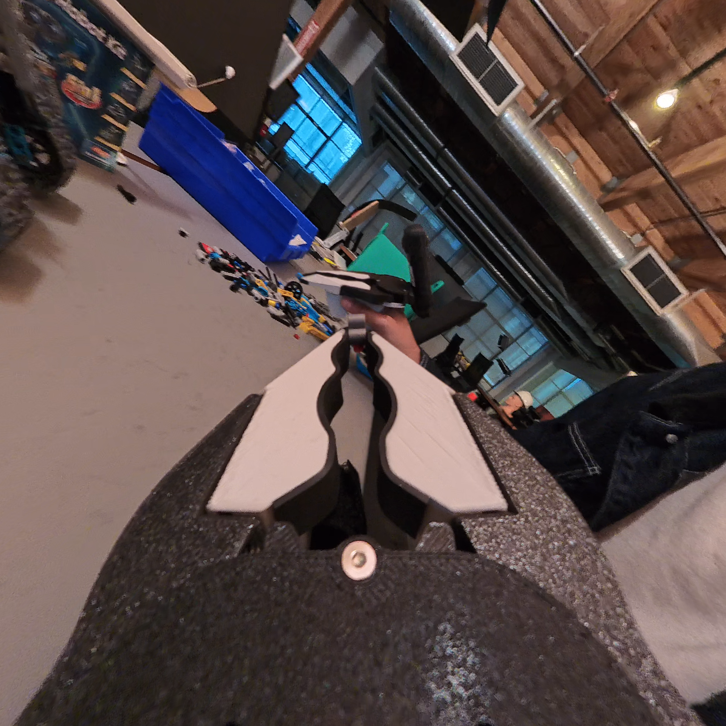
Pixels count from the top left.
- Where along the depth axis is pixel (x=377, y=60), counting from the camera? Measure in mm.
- 4665 mm.
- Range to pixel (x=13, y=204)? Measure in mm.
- 152 mm.
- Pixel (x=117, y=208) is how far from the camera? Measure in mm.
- 310 mm.
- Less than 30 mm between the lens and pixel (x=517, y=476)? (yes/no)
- No.
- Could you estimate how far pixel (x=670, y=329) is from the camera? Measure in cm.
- 336.9 cm.
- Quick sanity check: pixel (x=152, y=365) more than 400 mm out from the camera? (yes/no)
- No.
